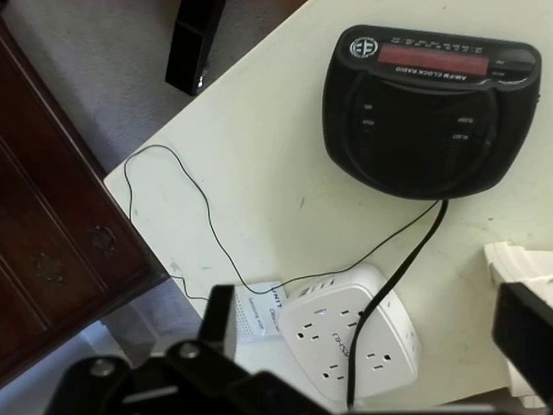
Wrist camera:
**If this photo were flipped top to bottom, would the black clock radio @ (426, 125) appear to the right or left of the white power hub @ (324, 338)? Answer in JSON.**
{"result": "right"}

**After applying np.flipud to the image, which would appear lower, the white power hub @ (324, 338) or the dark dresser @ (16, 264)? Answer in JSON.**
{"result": "the dark dresser"}

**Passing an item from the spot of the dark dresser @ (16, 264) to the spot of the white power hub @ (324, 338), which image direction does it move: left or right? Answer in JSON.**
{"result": "right"}

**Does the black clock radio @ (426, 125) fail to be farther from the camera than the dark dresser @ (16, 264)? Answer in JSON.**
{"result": "yes"}

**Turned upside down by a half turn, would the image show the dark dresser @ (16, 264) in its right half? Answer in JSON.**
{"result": "yes"}

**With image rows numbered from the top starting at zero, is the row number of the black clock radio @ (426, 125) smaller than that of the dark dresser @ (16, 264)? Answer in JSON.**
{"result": "yes"}

